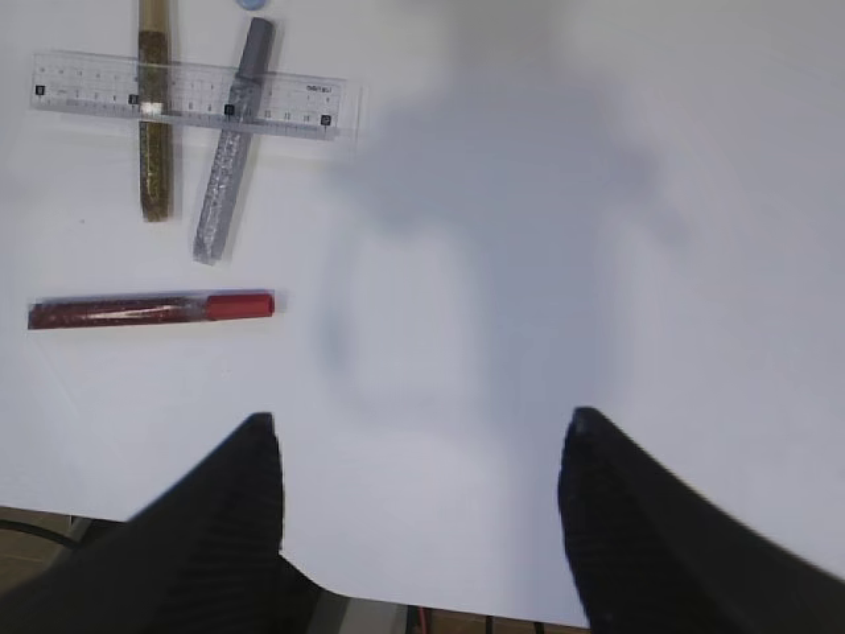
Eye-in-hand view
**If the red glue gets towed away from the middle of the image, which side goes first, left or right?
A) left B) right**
A)

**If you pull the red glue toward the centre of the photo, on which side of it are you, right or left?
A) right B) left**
A)

